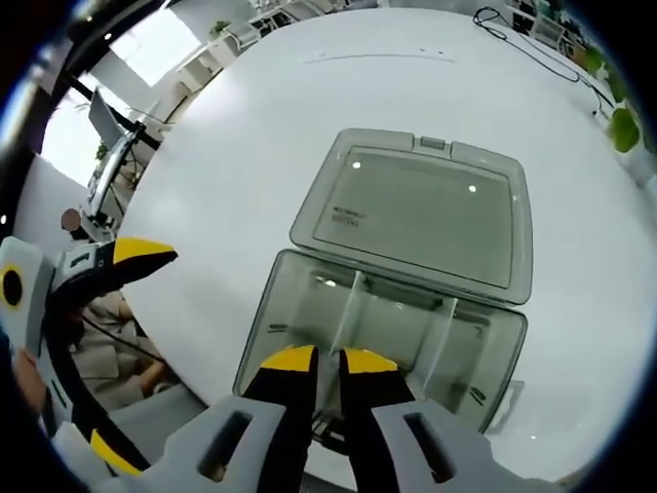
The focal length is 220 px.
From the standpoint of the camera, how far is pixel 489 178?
0.126 metres

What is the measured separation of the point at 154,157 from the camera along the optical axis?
0.436m

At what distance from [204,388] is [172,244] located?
201 mm

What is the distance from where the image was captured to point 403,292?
144 millimetres

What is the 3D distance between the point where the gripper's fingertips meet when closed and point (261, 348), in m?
0.051

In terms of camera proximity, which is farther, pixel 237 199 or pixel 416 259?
pixel 237 199

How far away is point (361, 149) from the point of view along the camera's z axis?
0.537 ft

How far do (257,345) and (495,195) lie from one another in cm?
19.8

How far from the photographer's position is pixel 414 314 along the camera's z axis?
140 mm

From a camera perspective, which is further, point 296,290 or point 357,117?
point 357,117

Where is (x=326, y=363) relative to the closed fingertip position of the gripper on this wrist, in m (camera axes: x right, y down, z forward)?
(-0.006, 0.022, 0.023)

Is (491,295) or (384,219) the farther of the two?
(384,219)

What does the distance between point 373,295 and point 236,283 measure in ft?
0.425

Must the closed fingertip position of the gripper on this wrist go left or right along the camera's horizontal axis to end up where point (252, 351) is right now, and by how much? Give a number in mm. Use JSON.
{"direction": "left", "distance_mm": 55}

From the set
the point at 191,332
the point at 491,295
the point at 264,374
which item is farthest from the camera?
the point at 191,332

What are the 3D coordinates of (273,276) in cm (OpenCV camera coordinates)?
(-3.5, 1.6, 13.4)

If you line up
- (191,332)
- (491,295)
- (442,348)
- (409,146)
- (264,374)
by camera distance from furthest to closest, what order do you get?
(191,332), (409,146), (442,348), (491,295), (264,374)

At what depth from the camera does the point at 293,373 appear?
77 millimetres

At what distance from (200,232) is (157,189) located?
0.254m

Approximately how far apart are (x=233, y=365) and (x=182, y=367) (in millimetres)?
98

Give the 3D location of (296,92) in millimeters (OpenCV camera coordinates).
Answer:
(-52, -248, 271)

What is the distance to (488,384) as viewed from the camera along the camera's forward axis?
104 mm

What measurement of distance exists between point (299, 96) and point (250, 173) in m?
0.150

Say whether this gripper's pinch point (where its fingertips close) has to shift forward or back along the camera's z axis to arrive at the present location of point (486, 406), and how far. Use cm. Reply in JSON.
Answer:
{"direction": "back", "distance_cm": 3.5}

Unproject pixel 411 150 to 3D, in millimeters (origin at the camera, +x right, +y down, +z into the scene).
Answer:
(65, -80, 151)

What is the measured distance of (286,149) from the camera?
230mm

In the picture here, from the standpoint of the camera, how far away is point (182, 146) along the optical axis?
1.187ft
